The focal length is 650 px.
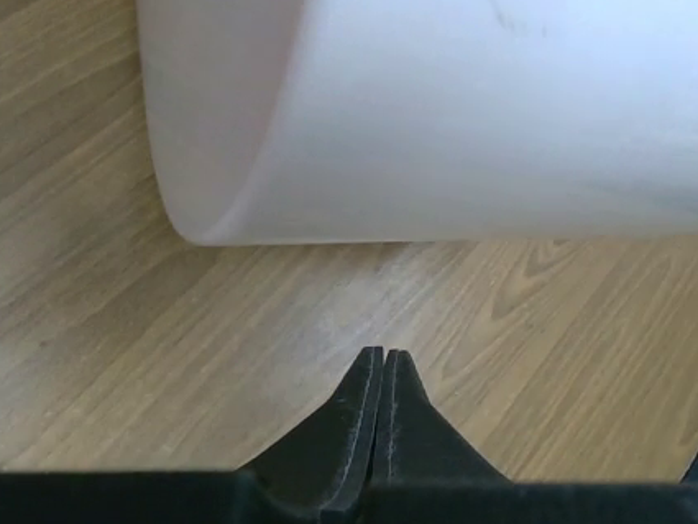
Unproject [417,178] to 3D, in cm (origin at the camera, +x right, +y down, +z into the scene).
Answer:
(1.4, -1.7, 13.3)

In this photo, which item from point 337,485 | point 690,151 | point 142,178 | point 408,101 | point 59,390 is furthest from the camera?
point 142,178

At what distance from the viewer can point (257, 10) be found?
11.7 cm

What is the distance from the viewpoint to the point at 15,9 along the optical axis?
27.3cm

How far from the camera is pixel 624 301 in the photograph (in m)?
0.40

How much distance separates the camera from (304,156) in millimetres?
121

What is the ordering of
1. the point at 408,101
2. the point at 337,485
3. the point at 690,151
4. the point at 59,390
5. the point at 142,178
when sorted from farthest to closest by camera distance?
the point at 142,178
the point at 59,390
the point at 690,151
the point at 408,101
the point at 337,485

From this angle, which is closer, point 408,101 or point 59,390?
point 408,101

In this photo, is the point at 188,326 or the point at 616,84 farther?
the point at 188,326

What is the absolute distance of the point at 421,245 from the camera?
1.118ft

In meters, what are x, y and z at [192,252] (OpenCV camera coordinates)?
(-0.068, -0.004, 0.292)

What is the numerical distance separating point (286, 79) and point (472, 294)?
0.26 metres

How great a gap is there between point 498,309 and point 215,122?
0.24 metres

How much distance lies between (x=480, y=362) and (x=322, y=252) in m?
0.11

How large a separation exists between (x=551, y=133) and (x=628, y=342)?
313 mm

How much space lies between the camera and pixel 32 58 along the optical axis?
10.78 inches

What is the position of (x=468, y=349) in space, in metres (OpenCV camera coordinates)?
(0.066, 0.048, 0.346)

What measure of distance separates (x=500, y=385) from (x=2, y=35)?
285mm

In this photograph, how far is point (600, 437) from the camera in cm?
38.0

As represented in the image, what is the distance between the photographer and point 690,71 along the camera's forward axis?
121 millimetres

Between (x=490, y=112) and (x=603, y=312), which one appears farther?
(x=603, y=312)

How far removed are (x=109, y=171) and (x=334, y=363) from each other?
0.13 m

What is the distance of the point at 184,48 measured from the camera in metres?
0.18
